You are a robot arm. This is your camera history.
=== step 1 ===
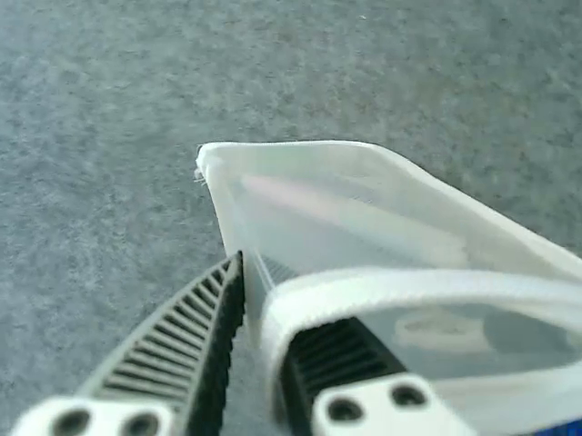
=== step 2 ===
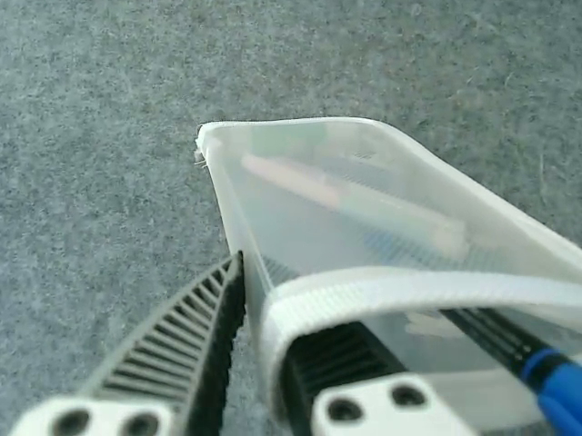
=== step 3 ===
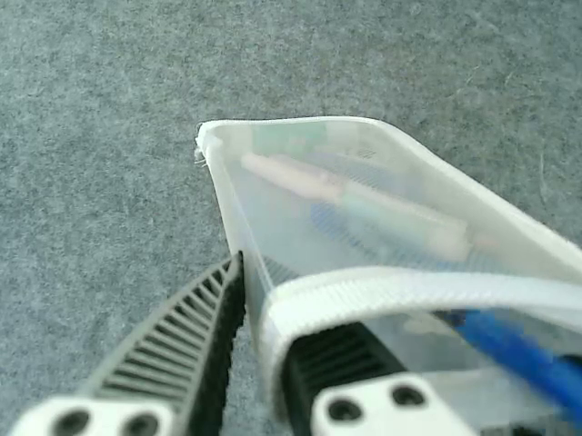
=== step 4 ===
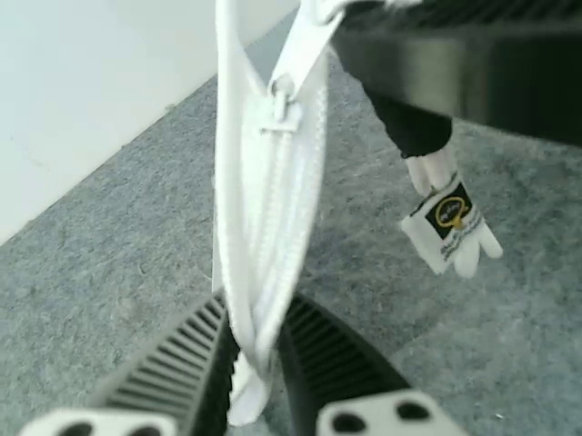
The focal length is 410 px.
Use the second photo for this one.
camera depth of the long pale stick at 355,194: 246 mm
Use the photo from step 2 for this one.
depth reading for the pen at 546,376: 90 mm
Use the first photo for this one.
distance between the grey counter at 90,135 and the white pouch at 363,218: 196 mm
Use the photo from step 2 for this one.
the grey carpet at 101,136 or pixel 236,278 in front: Pixel 236,278
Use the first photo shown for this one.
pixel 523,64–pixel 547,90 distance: 26 mm
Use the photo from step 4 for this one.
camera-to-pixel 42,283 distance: 331 mm
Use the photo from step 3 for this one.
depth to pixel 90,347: 250 mm
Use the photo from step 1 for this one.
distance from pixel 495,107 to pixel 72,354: 325 mm
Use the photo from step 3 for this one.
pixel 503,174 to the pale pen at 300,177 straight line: 134 mm
